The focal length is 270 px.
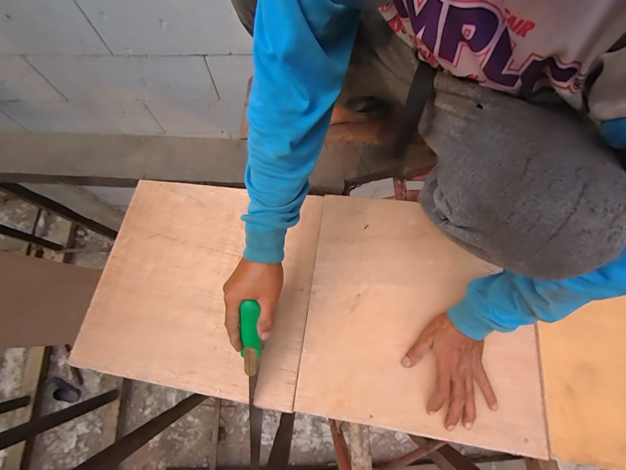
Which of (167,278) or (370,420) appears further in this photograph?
(167,278)

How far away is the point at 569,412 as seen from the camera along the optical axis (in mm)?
417

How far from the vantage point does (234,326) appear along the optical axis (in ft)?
1.24

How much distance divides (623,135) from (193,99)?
1.31 m

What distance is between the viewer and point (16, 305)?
1338 millimetres

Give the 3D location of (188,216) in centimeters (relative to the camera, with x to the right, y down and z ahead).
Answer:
(-27.7, -4.2, 60.7)

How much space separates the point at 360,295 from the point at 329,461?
2.29m

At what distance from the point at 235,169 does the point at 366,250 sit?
14.36 inches

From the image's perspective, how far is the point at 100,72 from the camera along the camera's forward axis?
1.02m

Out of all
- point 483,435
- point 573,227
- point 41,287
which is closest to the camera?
point 573,227

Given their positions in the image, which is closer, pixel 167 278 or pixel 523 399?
pixel 523 399

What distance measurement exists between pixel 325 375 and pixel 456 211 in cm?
34.2

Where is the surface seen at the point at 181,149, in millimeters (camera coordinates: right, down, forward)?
(-319, -208, 666)

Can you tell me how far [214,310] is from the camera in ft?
1.75

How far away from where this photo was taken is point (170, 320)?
0.54 m

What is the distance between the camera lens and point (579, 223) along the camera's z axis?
0.20 m

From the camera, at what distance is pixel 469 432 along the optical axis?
41.8 centimetres

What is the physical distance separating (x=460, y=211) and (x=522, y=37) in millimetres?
150

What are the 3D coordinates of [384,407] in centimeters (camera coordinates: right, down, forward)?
(11.7, 28.2, 44.8)

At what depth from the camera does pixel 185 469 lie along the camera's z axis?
208.2 centimetres

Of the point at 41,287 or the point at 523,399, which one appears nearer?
the point at 523,399

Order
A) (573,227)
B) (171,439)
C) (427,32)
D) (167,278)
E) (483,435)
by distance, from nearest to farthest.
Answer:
(573,227) → (427,32) → (483,435) → (167,278) → (171,439)

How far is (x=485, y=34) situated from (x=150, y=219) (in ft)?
2.13
